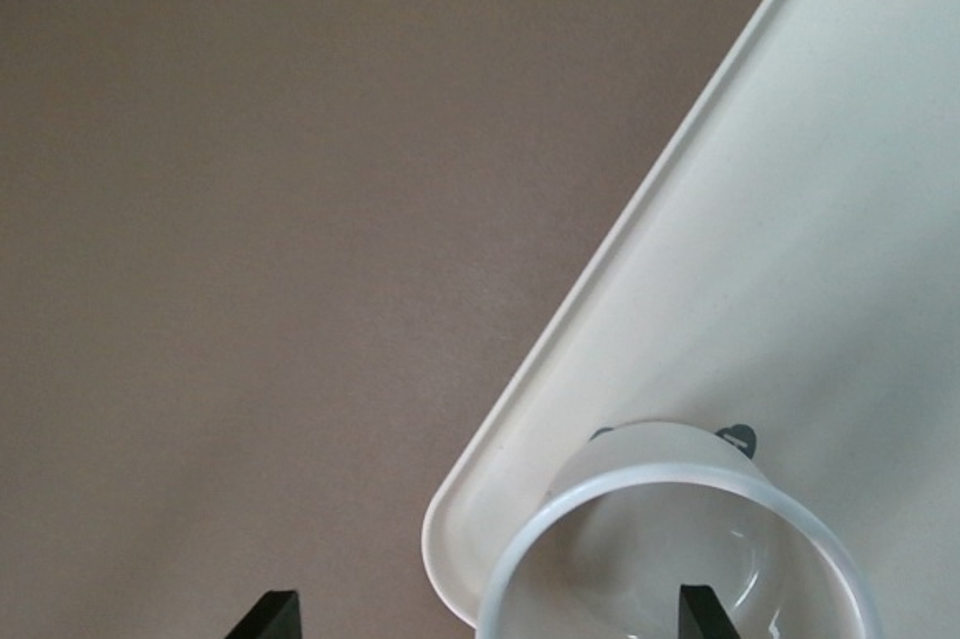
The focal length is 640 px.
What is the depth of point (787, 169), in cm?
21.8
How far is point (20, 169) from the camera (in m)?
0.26
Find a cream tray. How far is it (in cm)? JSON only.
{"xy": [861, 256], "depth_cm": 21.7}
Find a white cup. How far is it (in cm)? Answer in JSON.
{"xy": [663, 529], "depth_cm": 22.8}
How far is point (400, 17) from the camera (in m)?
0.23
